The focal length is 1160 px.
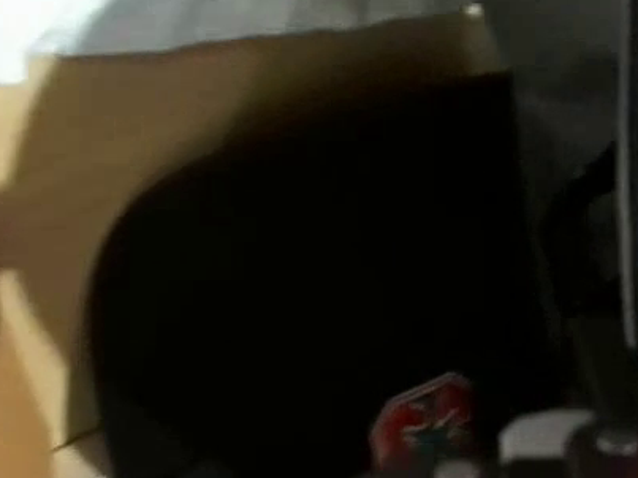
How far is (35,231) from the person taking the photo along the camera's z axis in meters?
0.282

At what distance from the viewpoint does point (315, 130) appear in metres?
0.306

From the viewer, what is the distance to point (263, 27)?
27.2 centimetres

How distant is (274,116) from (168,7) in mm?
55

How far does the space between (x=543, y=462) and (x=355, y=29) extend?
18.7 centimetres

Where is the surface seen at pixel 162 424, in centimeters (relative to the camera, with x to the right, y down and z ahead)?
(-4.4, 5.3, 33.6)

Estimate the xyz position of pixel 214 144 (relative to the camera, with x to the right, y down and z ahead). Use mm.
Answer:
(-25, -23, 295)

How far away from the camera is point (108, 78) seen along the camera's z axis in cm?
26.2

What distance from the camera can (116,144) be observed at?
277mm

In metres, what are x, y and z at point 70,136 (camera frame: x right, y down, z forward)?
(-0.055, -0.023, 0.267)

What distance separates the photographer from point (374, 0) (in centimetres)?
28.3

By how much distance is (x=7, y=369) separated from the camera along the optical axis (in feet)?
0.925

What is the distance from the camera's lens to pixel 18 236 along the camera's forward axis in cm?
28.0

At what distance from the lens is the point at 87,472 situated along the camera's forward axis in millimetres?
352
